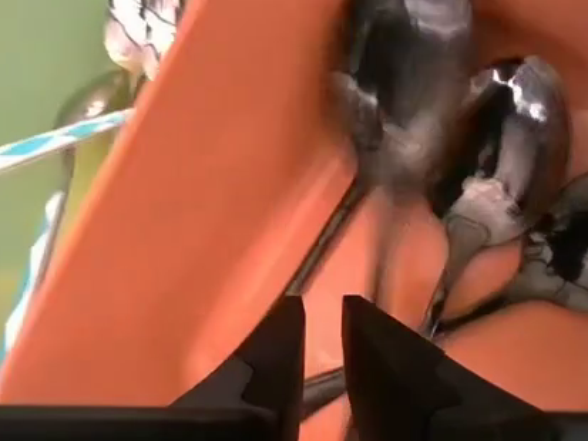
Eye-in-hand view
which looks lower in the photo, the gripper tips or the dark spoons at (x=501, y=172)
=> the gripper tips
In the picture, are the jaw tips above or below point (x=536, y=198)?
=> below
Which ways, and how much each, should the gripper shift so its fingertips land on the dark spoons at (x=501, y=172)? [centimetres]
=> right 5.4, up 2.7 and forward 3.3
